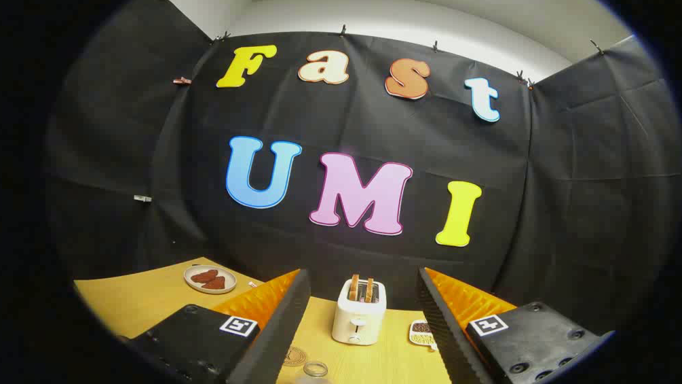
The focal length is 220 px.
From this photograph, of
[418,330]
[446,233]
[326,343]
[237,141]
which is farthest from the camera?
[237,141]

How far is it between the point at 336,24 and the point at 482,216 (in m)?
1.348

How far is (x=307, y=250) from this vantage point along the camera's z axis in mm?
810

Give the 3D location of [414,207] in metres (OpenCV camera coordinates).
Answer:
(0.266, 0.067, 0.773)

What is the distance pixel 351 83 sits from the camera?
83.4cm

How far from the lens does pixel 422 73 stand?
0.807 metres

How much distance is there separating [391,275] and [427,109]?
0.763 meters

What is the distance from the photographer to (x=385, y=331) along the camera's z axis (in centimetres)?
53.7

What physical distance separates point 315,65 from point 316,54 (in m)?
0.089

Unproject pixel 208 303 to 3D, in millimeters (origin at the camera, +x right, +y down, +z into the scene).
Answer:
(-425, 399, 518)

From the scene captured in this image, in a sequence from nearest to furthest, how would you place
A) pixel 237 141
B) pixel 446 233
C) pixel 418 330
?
pixel 418 330 < pixel 446 233 < pixel 237 141

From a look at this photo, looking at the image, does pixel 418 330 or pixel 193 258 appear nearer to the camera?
pixel 418 330

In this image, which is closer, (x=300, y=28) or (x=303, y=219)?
(x=303, y=219)

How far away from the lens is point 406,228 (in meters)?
0.772

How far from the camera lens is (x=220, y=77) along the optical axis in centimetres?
93.8

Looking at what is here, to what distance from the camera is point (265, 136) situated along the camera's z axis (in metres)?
0.867

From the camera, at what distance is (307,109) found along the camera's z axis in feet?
2.791

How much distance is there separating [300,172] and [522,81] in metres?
1.272

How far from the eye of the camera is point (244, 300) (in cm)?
9.3

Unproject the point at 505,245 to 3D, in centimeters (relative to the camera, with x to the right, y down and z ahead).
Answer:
(67.8, 26.9, 72.1)

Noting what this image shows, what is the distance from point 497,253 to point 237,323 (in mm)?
975

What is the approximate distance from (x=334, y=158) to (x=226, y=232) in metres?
0.593
